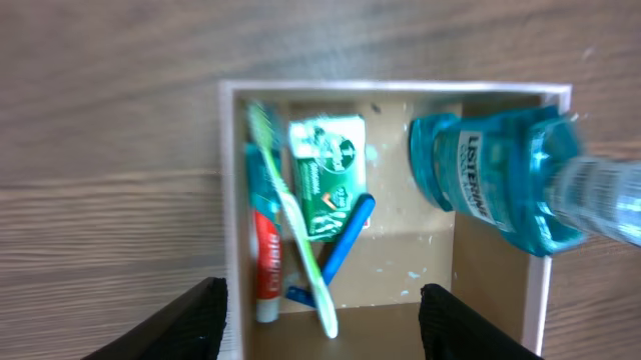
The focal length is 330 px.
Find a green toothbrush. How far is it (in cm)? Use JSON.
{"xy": [261, 128], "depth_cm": 22.0}
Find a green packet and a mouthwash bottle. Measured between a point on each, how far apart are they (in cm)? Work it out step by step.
Green packet: at (326, 136), depth ≈ 22.3 cm
Mouthwash bottle: at (499, 164), depth ≈ 16.1 cm
Gap across the image ≈ 8.8 cm
Depth gap = 22.3 − 16.1 = 6.2 cm
Straight-line distance = √(gap across the image² + depth gap²) = √(8.8² + 6.2²) = 10.8 cm
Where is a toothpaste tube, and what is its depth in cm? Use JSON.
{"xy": [263, 196], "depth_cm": 22.9}
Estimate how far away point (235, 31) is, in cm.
23.1
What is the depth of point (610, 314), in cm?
32.9
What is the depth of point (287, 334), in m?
0.249
